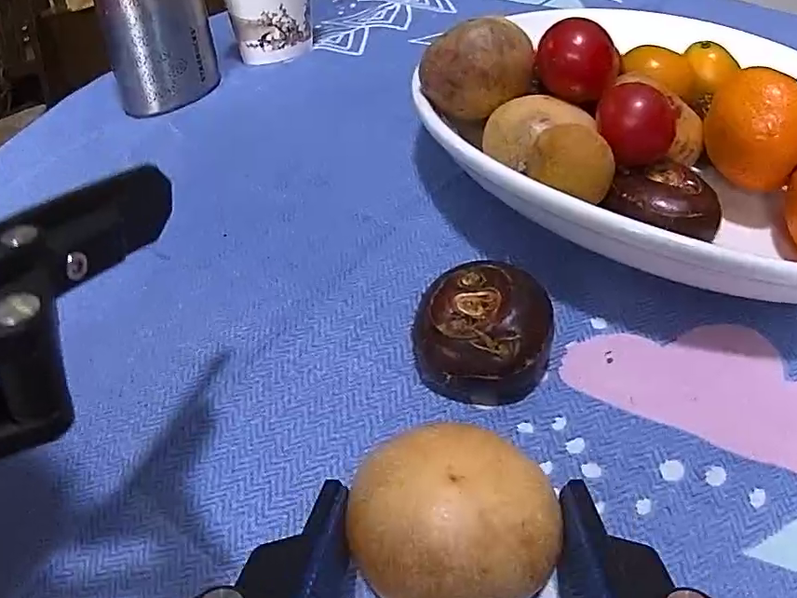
To place the paper cup at the tan round fruit at (454, 523), the robot would have to move it horizontally to the right in the image.
If the dark brown fruit at (484, 332) were picked up and set down at the paper cup, it would have traveled across the image to the left.
In this shot, the vertical image direction of the tan round fruit at (454, 523) with respect to the dark brown fruit at (484, 332) is down.
